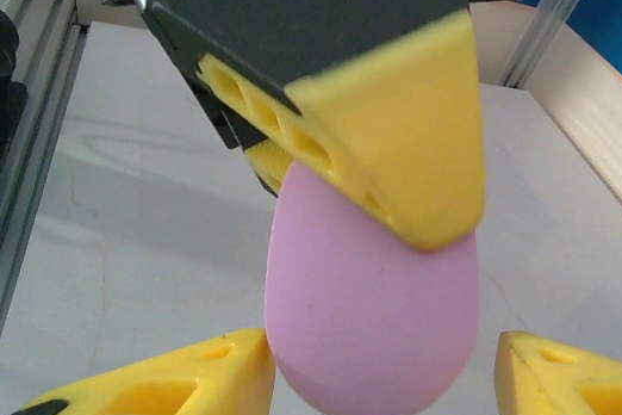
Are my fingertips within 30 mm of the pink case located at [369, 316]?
yes

